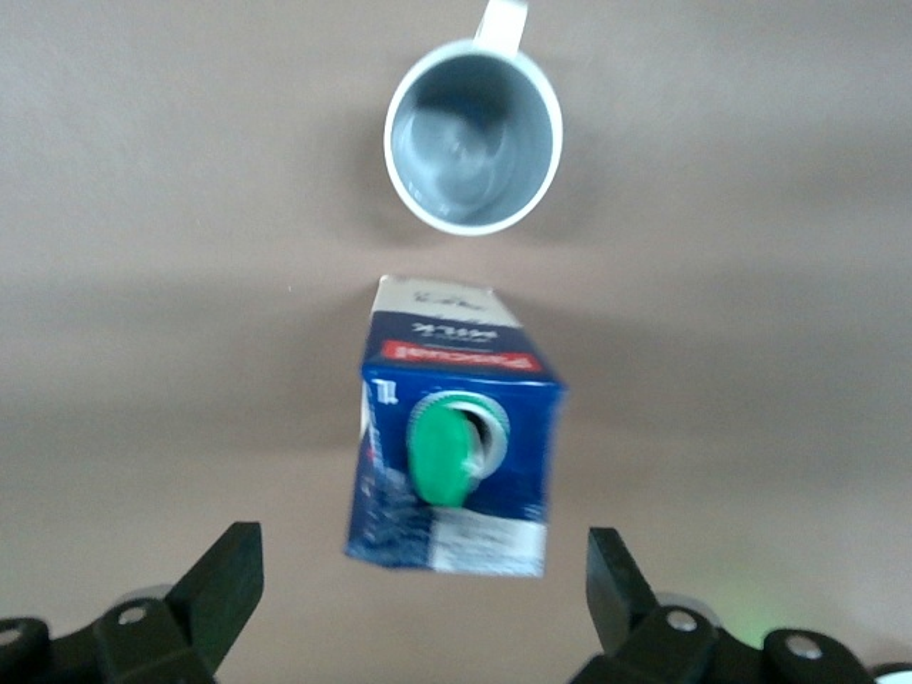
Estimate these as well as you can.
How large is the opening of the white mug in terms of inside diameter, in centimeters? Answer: 8
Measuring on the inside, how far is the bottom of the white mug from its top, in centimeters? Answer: 9
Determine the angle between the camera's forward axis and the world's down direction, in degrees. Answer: 16
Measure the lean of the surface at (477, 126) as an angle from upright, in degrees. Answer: 85
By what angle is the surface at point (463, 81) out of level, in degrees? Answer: 82
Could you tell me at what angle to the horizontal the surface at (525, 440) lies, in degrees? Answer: 5
